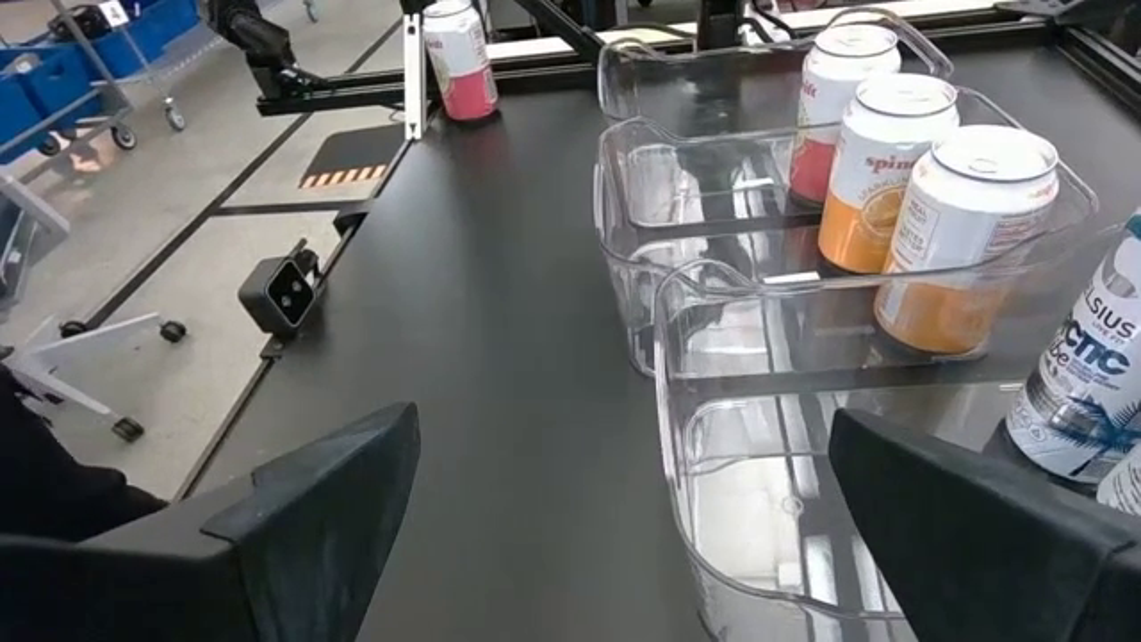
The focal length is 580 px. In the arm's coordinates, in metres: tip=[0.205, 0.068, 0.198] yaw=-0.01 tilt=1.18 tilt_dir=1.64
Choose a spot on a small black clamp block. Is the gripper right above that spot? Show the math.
Small black clamp block: at (279, 291)
Going straight down, the gripper lands: below the image
Offset right in the image ~ -0.273 m
Offset up in the image ~ 0.276 m
Image right, in the arm's axes = (cos(yaw), sin(yaw)) = (cos(-0.01), sin(-0.01)) = (1.000, -0.010)
Image up, in the arm's axes = (-sin(yaw), cos(yaw)) = (0.010, 1.000)
Move = offset right * image right + offset up * image up = -0.273 * (1.000, -0.010) + 0.276 * (0.010, 1.000) = (-0.270, 0.279) m
Target = tip + move = (0.205, 0.068) + (-0.270, 0.279) = (-0.065, 0.347) m
Length of the move = sqrt((-0.270)**2 + 0.279**2) = 0.388 m
Lined up (within 0.02 m)? 0.388 >= 0.02, so no
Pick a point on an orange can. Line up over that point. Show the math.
Orange can: at (901, 116)
Going straight down, the gripper lands: below the image
Offset right in the image ~ 0.168 m
Offset up in the image ~ 0.261 m
Image right, in the arm's axes = (cos(yaw), sin(yaw)) = (cos(-0.01), sin(-0.01)) = (1.000, -0.010)
Image up, in the arm's axes = (-sin(yaw), cos(yaw)) = (0.010, 1.000)
Move = offset right * image right + offset up * image up = 0.168 * (1.000, -0.010) + 0.261 * (0.010, 1.000) = (0.171, 0.259) m
Target = tip + move = (0.205, 0.068) + (0.171, 0.259) = (0.376, 0.327) m
Length of the move = sqrt(0.171**2 + 0.259**2) = 0.310 m
Already lined up (within 0.02 m)? 0.310 >= 0.02, so no
